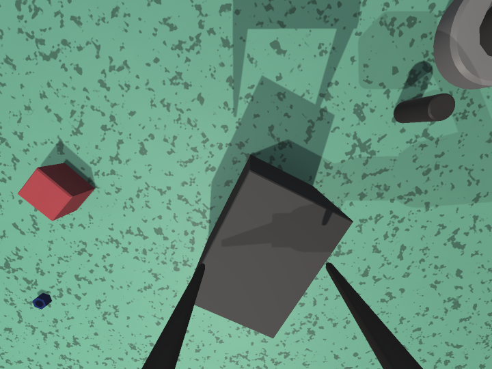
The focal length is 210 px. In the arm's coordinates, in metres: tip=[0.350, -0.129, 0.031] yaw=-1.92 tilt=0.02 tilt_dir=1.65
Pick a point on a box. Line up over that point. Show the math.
Box: at (267, 247)
Going straight down, the gripper lands at: (263, 245)
Gap right in the picture ≈ 0.004 m
Gap up in the picture ≈ -0.002 m
Picture right, in the arm's axes = (cos(yaw), sin(yaw)) = (cos(-1.92), sin(-1.92)) = (-0.342, -0.940)
Picture up, in the arm's axes = (-sin(yaw), cos(yaw)) = (0.940, -0.342)
Move = gap right × picture right + gap up × picture up = 0.004 × (-0.342, -0.940) + (-0.002) × (0.940, -0.342) = (-0.003, -0.003) m
Target = tip + move = (0.350, -0.129) + (-0.003, -0.003) = (0.347, -0.132) m
Length of the move = √((-0.003)² + (-0.003)²) = 0.004 m
Already lined up (within 0.02 m)? 0.004 < 0.02, so yes
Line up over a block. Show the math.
Block: at (55, 190)
Going straight down, the gripper lands at: (263, 245)
Gap right in the picture ≈ -0.200 m
Gap up in the picture ≈ 0.023 m
Picture right, in the arm's axes = (cos(yaw), sin(yaw)) = (cos(-1.92), sin(-1.92)) = (-0.342, -0.940)
Picture up, in the arm's axes = (-sin(yaw), cos(yaw)) = (0.940, -0.342)
Move = gap right × picture right + gap up × picture up = -0.200 × (-0.342, -0.940) + 0.023 × (0.940, -0.342) = (0.090, 0.180) m
Target = tip + move = (0.350, -0.129) + (0.090, 0.180) = (0.440, 0.051) m
Length of the move = √(0.090² + 0.180²) = 0.201 m
Already lined up (within 0.02 m)? 0.201 ≥ 0.02, so no
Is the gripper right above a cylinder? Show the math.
Cylinder: at (425, 108)
Going straight down, the gripper lands at: (263, 245)
Gap right in the picture ≈ 0.135 m
Gap up in the picture ≈ 0.093 m
Picture right, in the arm's axes = (cos(yaw), sin(yaw)) = (cos(-1.92), sin(-1.92)) = (-0.342, -0.940)
Picture up, in the arm's axes = (-sin(yaw), cos(yaw)) = (0.940, -0.342)
Move = gap right × picture right + gap up × picture up = 0.135 × (-0.342, -0.940) + 0.093 × (0.940, -0.342) = (0.041, -0.159) m
Target = tip + move = (0.350, -0.129) + (0.041, -0.159) = (0.391, -0.288) m
Length of the move = √(0.041² + (-0.159)²) = 0.164 m
Lined up (within 0.02 m)? 0.164 ≥ 0.02, so no
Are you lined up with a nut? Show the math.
Nut: at (42, 301)
Going straight down, the gripper lands at: (263, 245)
Gap right in the picture ≈ -0.278 m
Gap up in the picture ≈ -0.131 m
Picture right, in the arm's axes = (cos(yaw), sin(yaw)) = (cos(-1.92), sin(-1.92)) = (-0.342, -0.940)
Picture up, in the arm's axes = (-sin(yaw), cos(yaw)) = (0.940, -0.342)
Move = gap right × picture right + gap up × picture up = -0.278 × (-0.342, -0.940) + (-0.131) × (0.940, -0.342) = (-0.028, 0.306) m
Target = tip + move = (0.350, -0.129) + (-0.028, 0.306) = (0.322, 0.177) m
Length of the move = √((-0.028)² + 0.306²) = 0.307 m
Lined up (within 0.02 m)? 0.307 ≥ 0.02, so no
